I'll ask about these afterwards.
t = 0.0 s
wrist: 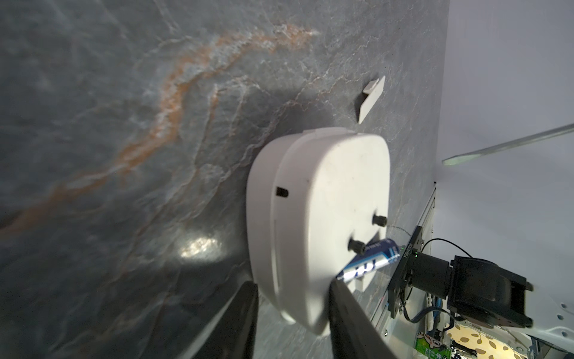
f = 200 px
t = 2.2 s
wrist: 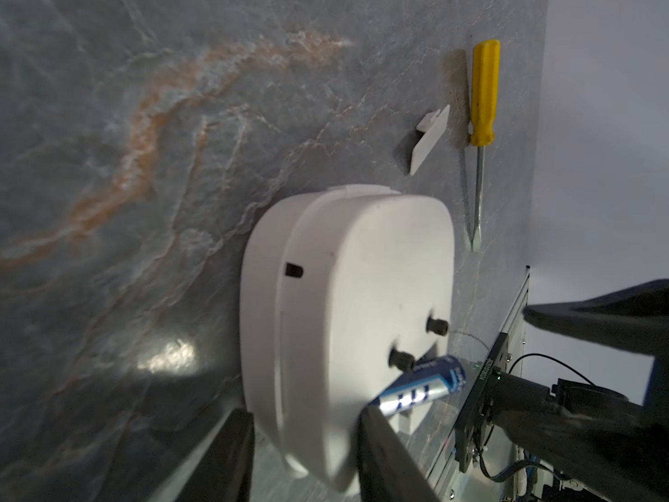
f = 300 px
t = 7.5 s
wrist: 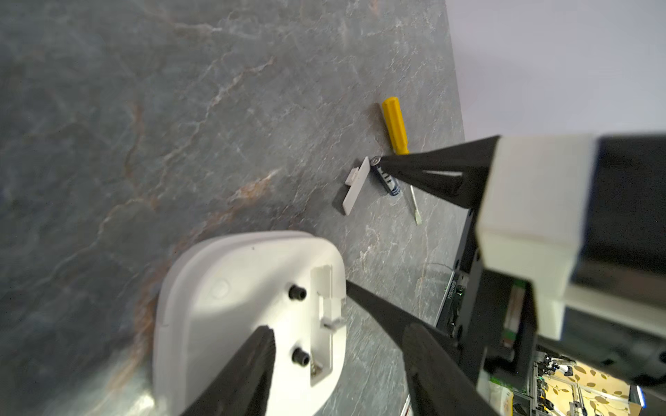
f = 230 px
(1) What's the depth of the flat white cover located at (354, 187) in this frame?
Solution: 208 millimeters from the camera.
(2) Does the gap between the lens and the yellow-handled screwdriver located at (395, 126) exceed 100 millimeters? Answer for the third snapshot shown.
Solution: yes
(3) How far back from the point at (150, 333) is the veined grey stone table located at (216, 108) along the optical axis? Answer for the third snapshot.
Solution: The gap is 23 millimeters.
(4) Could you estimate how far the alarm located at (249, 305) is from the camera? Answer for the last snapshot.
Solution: The depth is 97 millimeters.
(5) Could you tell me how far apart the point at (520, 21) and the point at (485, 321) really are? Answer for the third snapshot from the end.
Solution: The distance is about 504 millimeters.
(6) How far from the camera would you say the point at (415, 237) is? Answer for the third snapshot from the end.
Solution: About 406 millimeters.
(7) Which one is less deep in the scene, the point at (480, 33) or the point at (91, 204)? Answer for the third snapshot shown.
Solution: It looks like the point at (91, 204) is nearer.
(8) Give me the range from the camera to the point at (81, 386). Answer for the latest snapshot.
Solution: About 88 millimeters from the camera.
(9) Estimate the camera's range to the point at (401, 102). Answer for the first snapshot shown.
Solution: That's 255 millimeters.
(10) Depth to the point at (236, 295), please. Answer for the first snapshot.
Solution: Its depth is about 83 millimeters.
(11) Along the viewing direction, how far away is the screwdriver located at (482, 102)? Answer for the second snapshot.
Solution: 239 millimeters, roughly.
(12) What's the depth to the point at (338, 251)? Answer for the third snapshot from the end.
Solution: Close to 85 millimeters.
